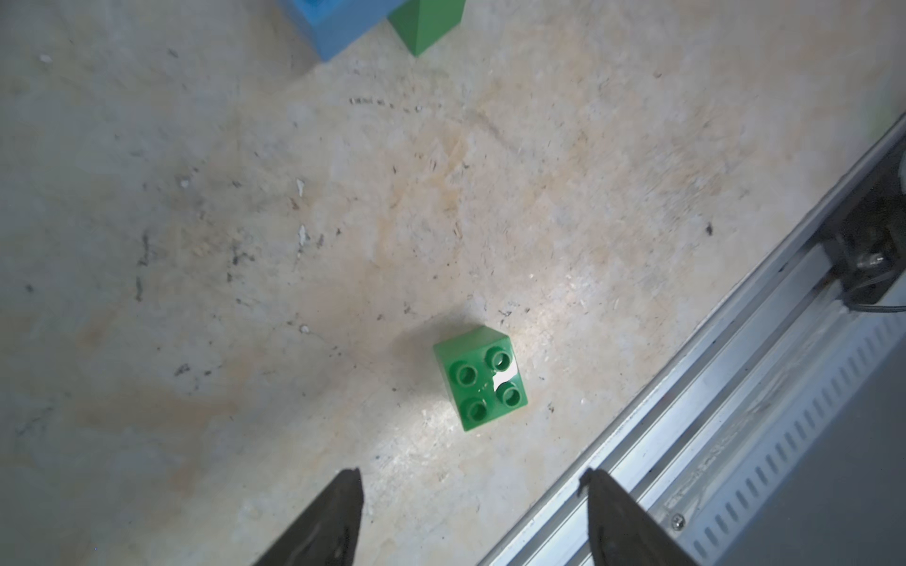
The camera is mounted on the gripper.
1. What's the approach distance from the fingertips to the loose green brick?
42 millimeters
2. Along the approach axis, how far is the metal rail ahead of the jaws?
104 millimeters
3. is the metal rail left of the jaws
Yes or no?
No
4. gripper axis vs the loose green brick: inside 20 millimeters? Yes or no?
Yes
